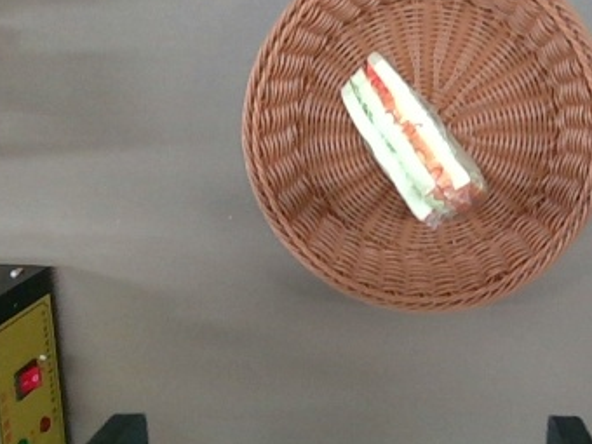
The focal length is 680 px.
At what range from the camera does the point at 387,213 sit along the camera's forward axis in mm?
588

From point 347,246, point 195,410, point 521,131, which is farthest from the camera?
point 195,410

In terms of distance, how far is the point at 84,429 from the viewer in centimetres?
71.5

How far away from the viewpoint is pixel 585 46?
0.481m

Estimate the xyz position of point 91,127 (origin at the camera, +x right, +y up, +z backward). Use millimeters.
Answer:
(-179, 84, -634)

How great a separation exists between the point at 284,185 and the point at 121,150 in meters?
0.160

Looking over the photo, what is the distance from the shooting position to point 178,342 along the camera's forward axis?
0.672 metres

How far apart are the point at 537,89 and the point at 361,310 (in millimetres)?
255

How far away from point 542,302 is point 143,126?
0.392 m

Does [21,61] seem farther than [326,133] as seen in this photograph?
Yes

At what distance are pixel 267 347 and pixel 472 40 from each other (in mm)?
339

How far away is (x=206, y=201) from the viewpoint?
24.83 inches

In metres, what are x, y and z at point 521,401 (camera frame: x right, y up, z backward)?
(0.215, -0.172, -0.624)

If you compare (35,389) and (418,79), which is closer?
(418,79)

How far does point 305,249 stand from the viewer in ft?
1.866

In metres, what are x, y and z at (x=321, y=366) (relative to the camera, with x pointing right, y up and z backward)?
(0.026, -0.138, -0.652)

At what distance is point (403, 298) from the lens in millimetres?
566

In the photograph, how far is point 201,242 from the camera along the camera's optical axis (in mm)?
642

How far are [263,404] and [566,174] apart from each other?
362 millimetres

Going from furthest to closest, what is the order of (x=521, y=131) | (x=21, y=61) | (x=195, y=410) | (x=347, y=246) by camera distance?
(x=195, y=410) → (x=21, y=61) → (x=347, y=246) → (x=521, y=131)

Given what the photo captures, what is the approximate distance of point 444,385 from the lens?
2.080ft

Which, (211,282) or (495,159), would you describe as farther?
(211,282)

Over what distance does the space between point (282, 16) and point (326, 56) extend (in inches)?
2.31
